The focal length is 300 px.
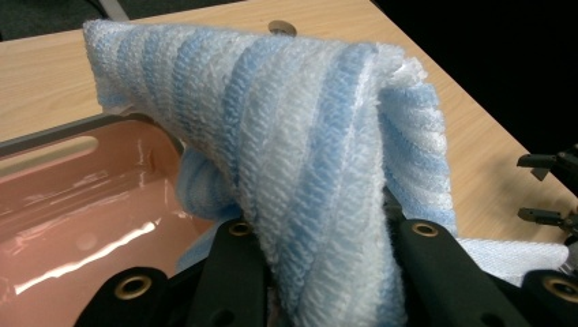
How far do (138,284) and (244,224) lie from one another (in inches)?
1.14

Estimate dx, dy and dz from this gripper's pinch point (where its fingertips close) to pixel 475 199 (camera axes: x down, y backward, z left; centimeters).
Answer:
(4.4, -31.2, -26.0)

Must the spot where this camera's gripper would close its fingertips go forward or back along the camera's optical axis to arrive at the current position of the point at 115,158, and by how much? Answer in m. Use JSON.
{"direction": "forward", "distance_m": 0.168}

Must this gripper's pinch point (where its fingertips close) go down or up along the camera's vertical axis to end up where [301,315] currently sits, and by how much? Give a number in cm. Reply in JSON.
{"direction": "down", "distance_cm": 2.5}

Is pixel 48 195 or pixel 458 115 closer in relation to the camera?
pixel 48 195

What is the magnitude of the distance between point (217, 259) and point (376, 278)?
0.117 feet

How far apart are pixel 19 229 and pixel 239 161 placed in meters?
0.301

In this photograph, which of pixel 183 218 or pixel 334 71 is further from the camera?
pixel 183 218

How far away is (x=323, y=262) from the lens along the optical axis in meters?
0.064

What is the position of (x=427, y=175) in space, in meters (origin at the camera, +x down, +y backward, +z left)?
(0.004, -0.098, -0.046)

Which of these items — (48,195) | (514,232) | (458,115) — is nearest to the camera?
(48,195)

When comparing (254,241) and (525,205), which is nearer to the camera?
(254,241)

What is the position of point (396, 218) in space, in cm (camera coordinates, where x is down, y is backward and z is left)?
(1.5, -8.3, -3.0)

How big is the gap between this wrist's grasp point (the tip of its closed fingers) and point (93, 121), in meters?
0.216

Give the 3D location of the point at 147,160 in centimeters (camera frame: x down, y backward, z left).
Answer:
(-0.4, -30.1, 14.4)

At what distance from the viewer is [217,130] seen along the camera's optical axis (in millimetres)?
79

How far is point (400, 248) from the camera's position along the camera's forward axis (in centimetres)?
7.2

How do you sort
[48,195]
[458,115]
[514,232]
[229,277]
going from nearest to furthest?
[229,277] → [48,195] → [514,232] → [458,115]

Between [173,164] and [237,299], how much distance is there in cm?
26.6

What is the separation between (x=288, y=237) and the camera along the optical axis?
0.220ft

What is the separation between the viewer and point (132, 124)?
26.1 centimetres

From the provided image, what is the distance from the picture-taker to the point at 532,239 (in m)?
0.415

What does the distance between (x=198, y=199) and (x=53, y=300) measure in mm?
233

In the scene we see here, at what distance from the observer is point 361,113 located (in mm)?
71

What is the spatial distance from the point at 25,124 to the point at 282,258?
1.258ft

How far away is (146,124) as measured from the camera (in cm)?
26.5

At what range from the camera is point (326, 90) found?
0.072m
